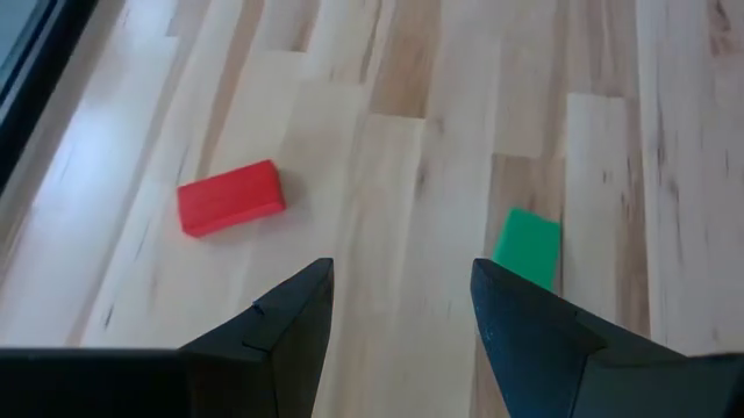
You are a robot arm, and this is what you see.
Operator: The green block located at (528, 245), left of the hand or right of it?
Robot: right
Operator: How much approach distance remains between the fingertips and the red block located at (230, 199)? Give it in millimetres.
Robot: 116 millimetres
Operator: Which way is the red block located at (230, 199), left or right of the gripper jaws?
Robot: left
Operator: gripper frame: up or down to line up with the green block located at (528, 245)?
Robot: down
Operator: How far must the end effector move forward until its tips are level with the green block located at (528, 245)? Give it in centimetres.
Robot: 8.9 centimetres
